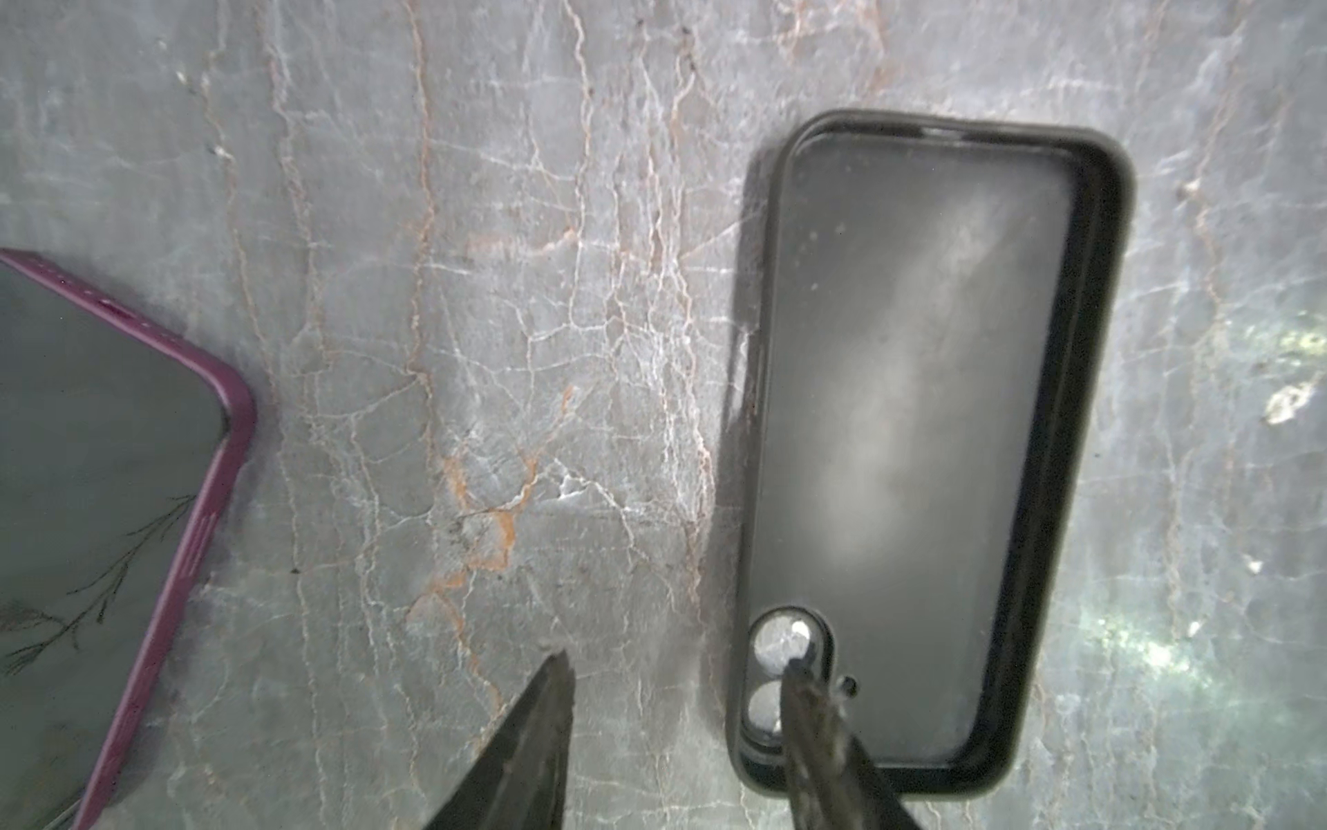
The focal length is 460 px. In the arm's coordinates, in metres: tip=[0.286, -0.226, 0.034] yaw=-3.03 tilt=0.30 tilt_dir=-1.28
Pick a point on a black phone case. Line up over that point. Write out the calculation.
Black phone case: pixel (947, 232)
Where the gripper would land: (680, 597)
Offset right in the image ≈ 0.060 m
Offset up in the image ≈ 0.086 m
Image right, in the arm's axes = (cos(yaw), sin(yaw)) = (cos(-3.03), sin(-3.03)) = (-0.994, -0.111)
Image up, in the arm's axes = (-sin(yaw), cos(yaw)) = (0.111, -0.994)
Move = offset right · image right + offset up · image up = 0.060 · (-0.994, -0.111) + 0.086 · (0.111, -0.994) = (-0.050, -0.092) m
Goal = tip + move = (0.286, -0.226) + (-0.050, -0.092) = (0.236, -0.318) m
Distance to move = √((-0.050)² + (-0.092)²) = 0.105 m
Already lined up (within 0.02 m)? 0.105 ≥ 0.02, so no
